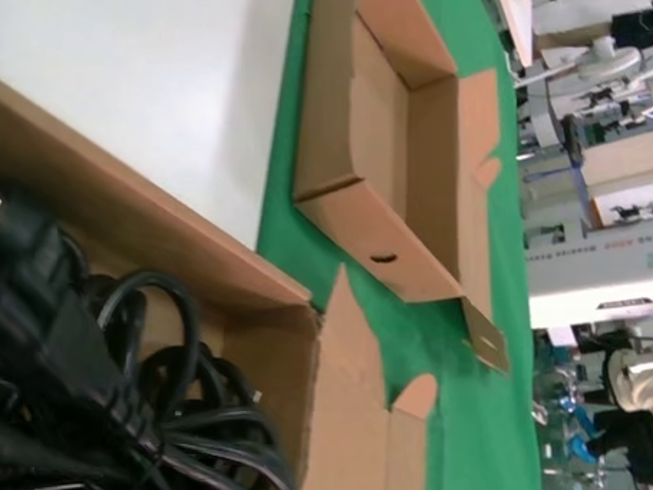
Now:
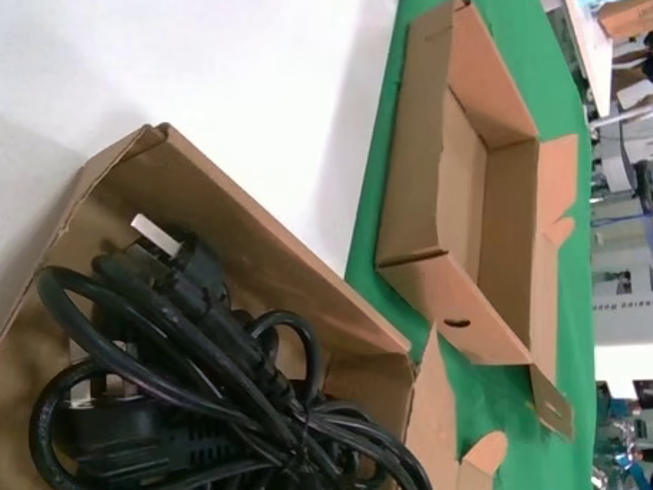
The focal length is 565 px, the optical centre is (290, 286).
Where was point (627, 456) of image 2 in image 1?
[570, 399]
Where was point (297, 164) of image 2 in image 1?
[200, 95]
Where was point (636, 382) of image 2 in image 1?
[574, 327]
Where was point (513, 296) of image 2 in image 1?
[440, 232]
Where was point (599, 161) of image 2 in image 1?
[528, 119]
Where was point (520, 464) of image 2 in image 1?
[459, 401]
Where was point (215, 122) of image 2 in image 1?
[101, 46]
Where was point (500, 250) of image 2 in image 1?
[425, 188]
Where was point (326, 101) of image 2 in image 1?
[229, 31]
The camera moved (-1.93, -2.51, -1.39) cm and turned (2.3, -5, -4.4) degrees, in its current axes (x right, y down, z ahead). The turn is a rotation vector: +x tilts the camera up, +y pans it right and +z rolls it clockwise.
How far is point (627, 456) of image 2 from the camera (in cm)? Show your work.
In image 1: (570, 399)
Lens distortion: small
With the camera's turn undone = (570, 399) rotated by (-2.3, 5, 4.4) degrees = (626, 453)
Parallax in y = 453 - 456 = -3 px, too small to triangulate
Estimated depth ≈ 379.0 cm
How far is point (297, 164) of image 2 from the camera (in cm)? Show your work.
In image 1: (200, 95)
Lens distortion: small
With the camera's turn undone = (200, 95) rotated by (-2.3, 5, 4.4) degrees = (264, 117)
Parallax in y = 117 - 164 = -47 px
Pixels from centre = 117 - 286 = -169 px
Depth = (focal length · move down - pixels from centre · move ahead) / parallax = (565 · (-2.51) - (-169) · (-1.39)) / (-47) = (-1418.15 - 234.91) / (-47) = -1653.06 / (-47) = 35.2 cm
